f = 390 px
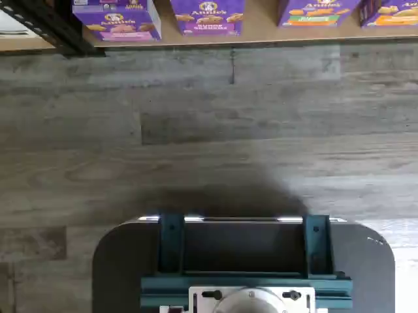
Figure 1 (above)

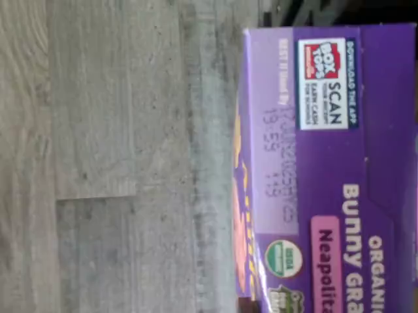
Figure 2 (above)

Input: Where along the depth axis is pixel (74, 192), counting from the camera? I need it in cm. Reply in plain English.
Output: 41.9 centimeters, roughly.
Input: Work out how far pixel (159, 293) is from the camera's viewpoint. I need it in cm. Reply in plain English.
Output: Its depth is about 41.6 centimeters.
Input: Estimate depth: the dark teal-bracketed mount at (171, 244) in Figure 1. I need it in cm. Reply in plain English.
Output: Maybe 63.4 centimeters.
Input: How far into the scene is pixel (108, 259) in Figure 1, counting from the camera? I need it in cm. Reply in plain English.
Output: It's 65.9 centimeters away.
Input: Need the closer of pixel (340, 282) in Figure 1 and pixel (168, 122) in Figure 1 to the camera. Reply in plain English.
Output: It's pixel (340, 282) in Figure 1.
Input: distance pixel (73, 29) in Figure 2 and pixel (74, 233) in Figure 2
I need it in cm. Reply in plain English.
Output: 21.8 centimeters
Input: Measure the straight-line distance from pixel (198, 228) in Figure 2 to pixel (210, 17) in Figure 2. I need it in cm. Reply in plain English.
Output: The distance is about 22.7 centimeters.
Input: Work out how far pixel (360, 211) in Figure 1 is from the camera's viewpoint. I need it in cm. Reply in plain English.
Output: Estimated at 97.6 centimeters.
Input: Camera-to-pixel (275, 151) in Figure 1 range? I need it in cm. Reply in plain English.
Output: Estimated at 98.4 centimeters.
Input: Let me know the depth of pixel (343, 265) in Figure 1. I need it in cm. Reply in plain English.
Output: Roughly 65.7 centimeters.
